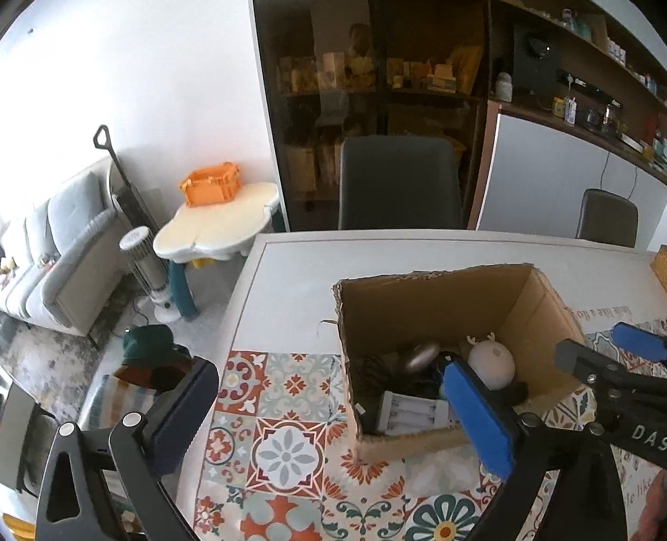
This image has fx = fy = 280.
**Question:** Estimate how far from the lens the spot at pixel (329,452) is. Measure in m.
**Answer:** I'd estimate 0.268m.

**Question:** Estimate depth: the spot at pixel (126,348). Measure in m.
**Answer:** It's roughly 0.312m from the lens.

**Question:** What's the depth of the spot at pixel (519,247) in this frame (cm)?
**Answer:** Roughly 51.7cm.

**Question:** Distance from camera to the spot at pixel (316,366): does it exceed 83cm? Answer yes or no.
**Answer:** No.

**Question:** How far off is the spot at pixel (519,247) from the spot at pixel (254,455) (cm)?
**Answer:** It comes to 63.6cm.

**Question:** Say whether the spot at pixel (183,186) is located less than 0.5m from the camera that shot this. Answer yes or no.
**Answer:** No.

